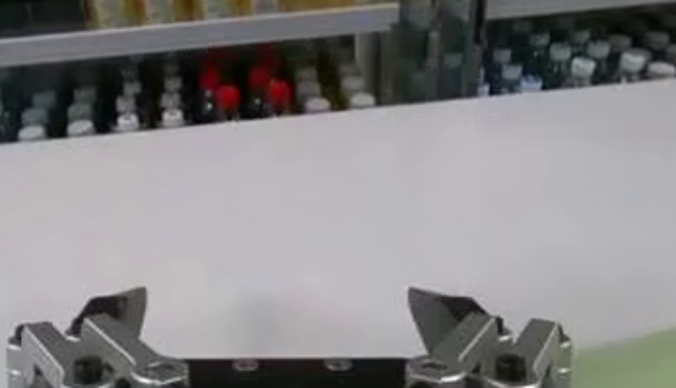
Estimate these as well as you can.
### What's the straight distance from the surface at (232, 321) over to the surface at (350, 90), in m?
approximately 0.770 m

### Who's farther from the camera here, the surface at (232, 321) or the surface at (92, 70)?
the surface at (92, 70)

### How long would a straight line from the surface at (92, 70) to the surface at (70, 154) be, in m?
approximately 0.736 m

